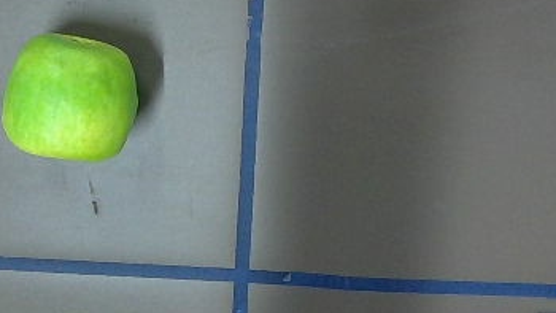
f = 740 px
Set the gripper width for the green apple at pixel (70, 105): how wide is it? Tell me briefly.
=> Roughly 0.076 m.
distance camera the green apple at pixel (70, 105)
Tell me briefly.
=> Close to 0.420 m.
